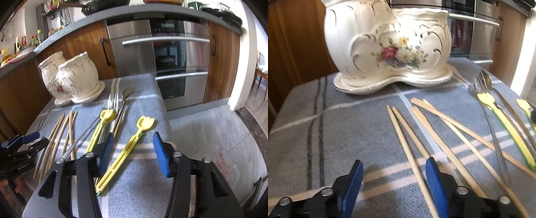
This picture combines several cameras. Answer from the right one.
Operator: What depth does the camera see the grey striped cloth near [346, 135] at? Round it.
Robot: 16 cm
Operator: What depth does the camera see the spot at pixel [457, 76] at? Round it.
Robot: 26 cm
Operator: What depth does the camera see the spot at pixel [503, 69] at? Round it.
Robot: 83 cm
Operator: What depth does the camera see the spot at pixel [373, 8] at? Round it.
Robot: 14 cm
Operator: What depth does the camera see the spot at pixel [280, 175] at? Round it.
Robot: 11 cm
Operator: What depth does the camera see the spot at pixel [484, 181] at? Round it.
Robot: 11 cm
